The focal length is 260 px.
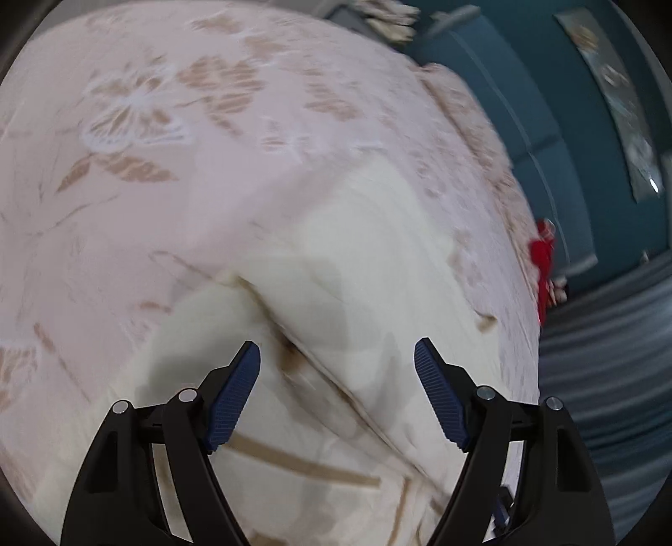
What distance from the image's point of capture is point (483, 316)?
45.5 centimetres

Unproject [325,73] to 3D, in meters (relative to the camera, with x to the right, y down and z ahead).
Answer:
(-0.017, -0.312, 0.316)

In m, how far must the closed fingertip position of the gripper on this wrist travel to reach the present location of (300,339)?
0.02

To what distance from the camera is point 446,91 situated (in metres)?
0.87

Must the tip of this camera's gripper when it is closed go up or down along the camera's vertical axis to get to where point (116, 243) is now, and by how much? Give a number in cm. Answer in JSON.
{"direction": "up", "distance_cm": 5.1}

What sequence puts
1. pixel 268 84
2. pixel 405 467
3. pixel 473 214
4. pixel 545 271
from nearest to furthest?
1. pixel 405 467
2. pixel 268 84
3. pixel 473 214
4. pixel 545 271

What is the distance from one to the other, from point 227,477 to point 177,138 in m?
0.22

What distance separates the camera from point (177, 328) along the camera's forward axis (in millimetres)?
120

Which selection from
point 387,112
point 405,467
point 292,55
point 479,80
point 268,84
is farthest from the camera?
point 479,80

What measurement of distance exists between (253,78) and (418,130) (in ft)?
1.44

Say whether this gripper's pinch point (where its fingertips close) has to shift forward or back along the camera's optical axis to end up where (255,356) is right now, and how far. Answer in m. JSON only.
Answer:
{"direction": "back", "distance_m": 0.027}

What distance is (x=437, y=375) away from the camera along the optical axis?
0.287 ft

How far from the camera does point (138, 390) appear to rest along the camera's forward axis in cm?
9.7

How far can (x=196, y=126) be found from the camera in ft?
0.52

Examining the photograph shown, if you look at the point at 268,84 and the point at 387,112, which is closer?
the point at 268,84

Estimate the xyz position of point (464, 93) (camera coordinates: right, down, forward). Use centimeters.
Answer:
(61.0, -85.1, 89.3)

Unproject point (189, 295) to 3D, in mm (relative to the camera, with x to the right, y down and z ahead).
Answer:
(-86, 14, 134)

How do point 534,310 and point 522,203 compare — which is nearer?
point 522,203

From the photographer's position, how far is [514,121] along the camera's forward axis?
104.1cm

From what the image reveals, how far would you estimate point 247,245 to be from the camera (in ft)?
0.56

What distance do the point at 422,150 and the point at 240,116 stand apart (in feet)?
1.37

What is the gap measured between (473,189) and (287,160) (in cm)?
72.4

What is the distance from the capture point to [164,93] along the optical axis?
0.455 feet

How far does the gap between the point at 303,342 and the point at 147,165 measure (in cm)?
15.4

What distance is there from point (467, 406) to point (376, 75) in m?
0.66

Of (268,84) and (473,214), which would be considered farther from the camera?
(473,214)

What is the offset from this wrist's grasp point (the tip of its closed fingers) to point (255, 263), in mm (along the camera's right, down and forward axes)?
(-45, -40, 9)
